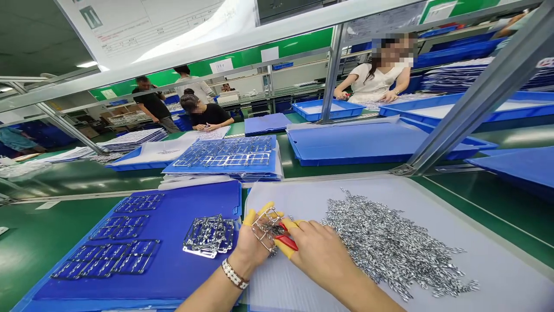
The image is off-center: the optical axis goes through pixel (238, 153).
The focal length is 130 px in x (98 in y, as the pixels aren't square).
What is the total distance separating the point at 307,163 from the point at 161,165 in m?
0.820

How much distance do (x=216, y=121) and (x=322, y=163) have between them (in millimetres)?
1136

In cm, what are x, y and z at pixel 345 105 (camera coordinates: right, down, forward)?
(86.9, -52.1, 109.3)

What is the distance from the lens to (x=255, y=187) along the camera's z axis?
45.8 cm

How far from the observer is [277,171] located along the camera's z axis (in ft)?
1.573

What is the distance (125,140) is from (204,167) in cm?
133.8

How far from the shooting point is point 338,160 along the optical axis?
0.534 metres

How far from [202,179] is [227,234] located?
11.56 inches

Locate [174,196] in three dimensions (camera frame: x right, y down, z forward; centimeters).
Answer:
(-26.1, 22.7, 54.6)

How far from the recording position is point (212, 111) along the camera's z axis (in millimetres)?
1368

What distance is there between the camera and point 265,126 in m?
1.069

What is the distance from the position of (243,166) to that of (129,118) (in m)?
4.028

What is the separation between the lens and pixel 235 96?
9.963 ft

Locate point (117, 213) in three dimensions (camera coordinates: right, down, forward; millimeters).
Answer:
(-465, 306, 517)

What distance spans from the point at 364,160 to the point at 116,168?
52.82 inches

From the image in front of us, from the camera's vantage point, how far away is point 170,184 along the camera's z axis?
0.588m

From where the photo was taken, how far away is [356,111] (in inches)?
37.72

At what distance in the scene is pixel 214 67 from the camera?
7.751 feet
